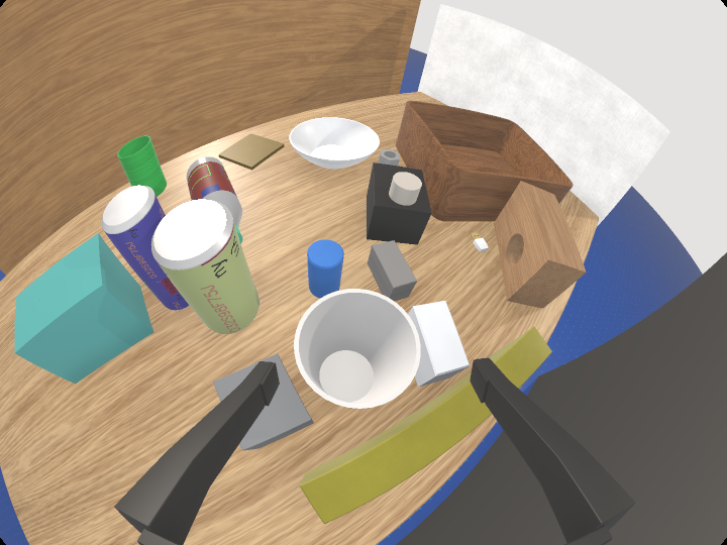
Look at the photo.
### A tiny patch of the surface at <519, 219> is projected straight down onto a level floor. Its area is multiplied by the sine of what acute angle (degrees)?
Roughly 0 deg.

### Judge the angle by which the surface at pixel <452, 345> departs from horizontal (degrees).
Roughly 0 deg.

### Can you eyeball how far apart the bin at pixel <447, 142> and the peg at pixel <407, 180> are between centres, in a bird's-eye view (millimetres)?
Roughly 228 millimetres.

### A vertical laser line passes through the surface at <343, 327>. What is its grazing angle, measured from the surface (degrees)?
Roughly 8 deg.

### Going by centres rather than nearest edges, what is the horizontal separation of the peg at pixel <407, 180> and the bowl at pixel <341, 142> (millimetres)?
Roughly 175 millimetres.

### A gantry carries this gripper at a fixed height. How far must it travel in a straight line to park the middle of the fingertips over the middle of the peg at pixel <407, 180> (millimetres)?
Roughly 222 millimetres.

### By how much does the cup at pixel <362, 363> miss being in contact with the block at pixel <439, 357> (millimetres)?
Roughly 30 millimetres.

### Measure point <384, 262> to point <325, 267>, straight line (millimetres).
Roughly 68 millimetres.

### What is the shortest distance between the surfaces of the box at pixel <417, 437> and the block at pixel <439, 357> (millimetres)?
Roughly 9 millimetres.

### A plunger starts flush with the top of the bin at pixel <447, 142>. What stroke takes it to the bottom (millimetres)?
Roughly 85 millimetres.

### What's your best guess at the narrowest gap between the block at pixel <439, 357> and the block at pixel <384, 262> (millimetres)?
Roughly 29 millimetres.

